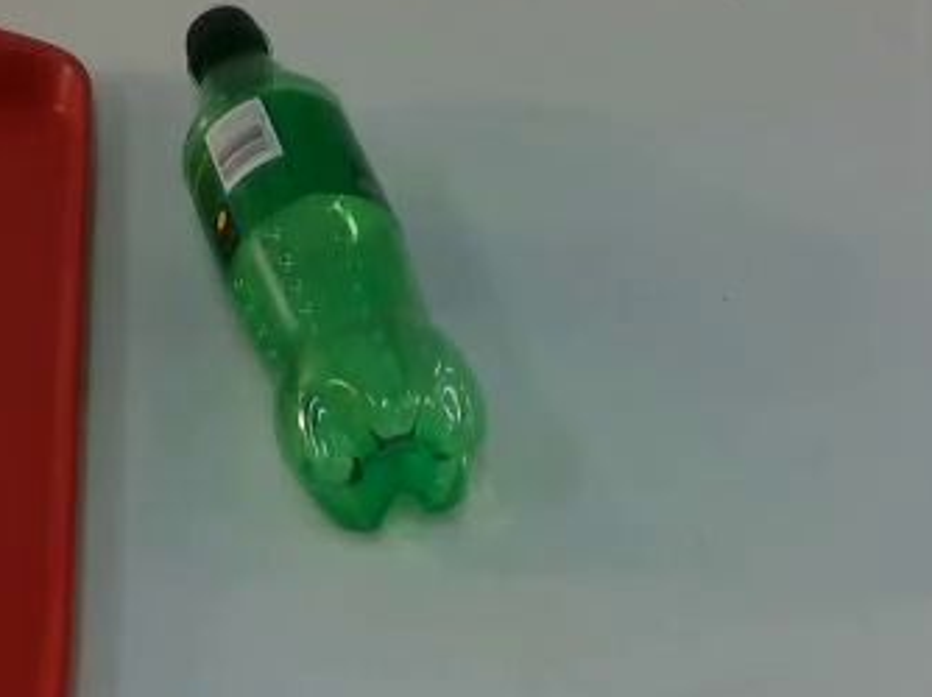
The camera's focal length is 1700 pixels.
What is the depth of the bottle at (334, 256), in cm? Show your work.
True size: about 5.6 cm
Edge pixels: (232, 293), (400, 233)
Size in the image = sqrt((400 - 232)^2 + (293 - 233)^2) = 178 px
Depth = focal length * true size / size in the image = 1700 * 5.6 / 178 = 53.5 cm
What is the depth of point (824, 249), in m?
0.591
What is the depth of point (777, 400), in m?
0.545
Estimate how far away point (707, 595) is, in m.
0.494
